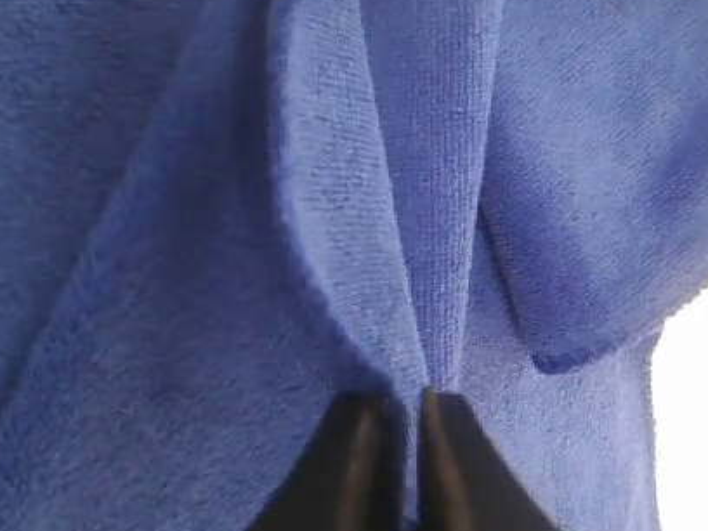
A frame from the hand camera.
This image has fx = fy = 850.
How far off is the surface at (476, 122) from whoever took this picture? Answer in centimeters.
It's roughly 14.4 cm from the lens.
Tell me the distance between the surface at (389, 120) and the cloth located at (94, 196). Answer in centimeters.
I get 4.9 cm.
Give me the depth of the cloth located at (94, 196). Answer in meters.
I'd say 0.129 m.
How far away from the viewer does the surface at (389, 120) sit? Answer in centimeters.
It's about 14.2 cm away.
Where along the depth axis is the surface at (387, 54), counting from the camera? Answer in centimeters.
Around 14.1 cm.
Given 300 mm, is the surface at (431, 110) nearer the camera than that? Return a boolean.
true
